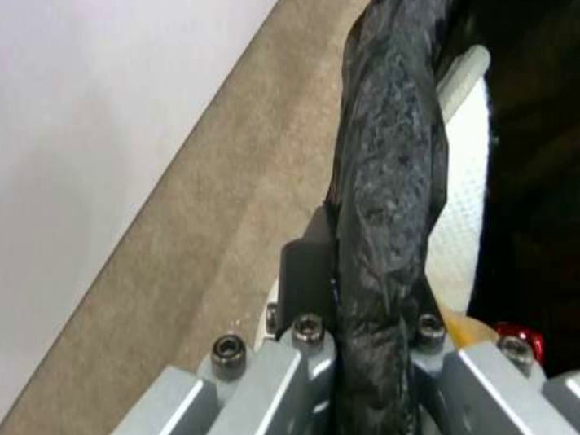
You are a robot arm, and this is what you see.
Q1. Which sits further from the lens, the surface at (x=20, y=94) or the surface at (x=265, y=76)?
A1. the surface at (x=265, y=76)

Q2. What's the camera's distance to the surface at (x=116, y=377) (cm)?
A2. approximately 52.1 cm

Q3. Is the surface at (x=208, y=121) further back in the scene than the surface at (x=150, y=45)? Reply YES or NO.
A3. YES

Q4. How far is the surface at (x=0, y=309) from me, looking through this camera (cm)?
A4. approximately 41.6 cm

